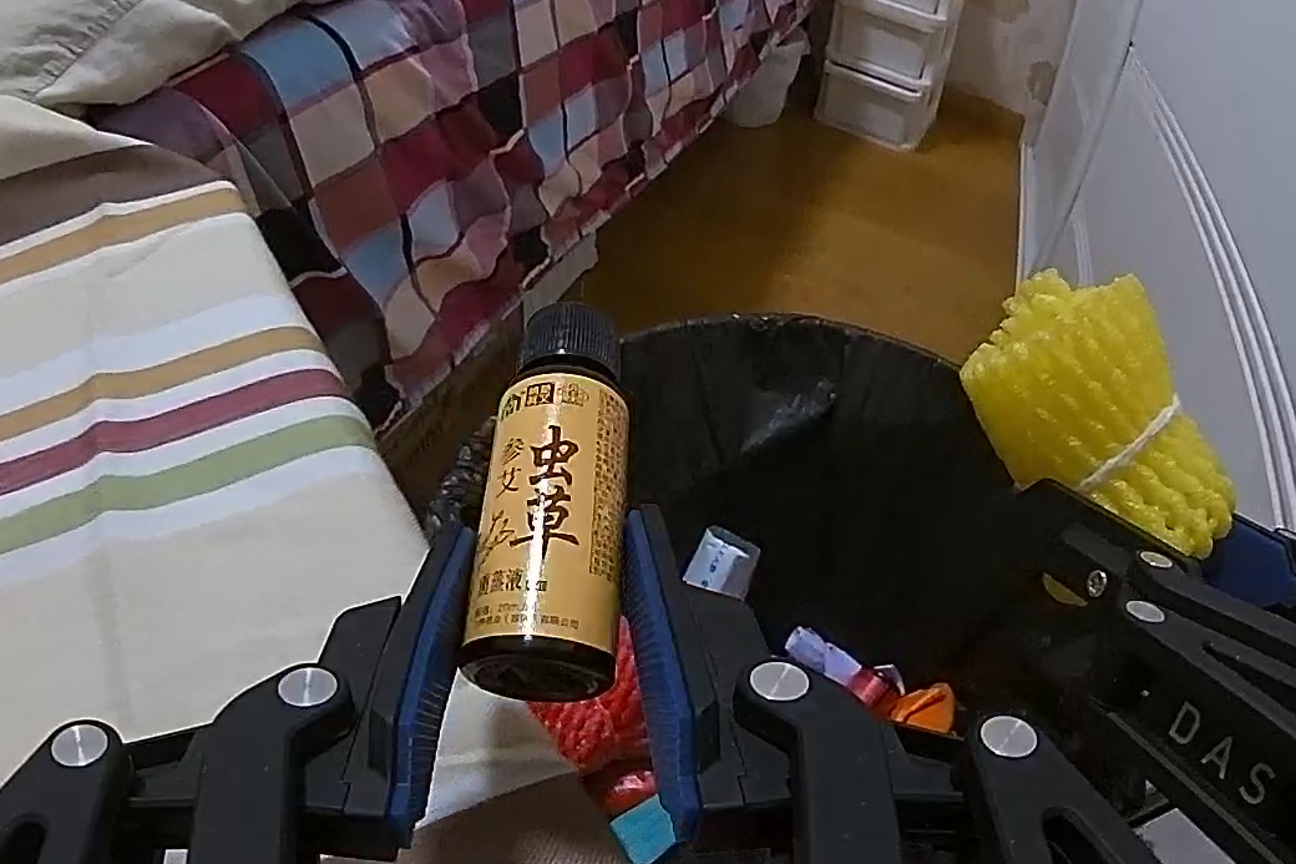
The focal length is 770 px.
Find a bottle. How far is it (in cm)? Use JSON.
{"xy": [540, 636], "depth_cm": 9.7}
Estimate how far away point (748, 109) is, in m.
1.590
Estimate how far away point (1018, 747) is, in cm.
5.9
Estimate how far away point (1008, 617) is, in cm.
27.4
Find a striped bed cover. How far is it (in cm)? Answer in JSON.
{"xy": [21, 450], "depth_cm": 17.6}
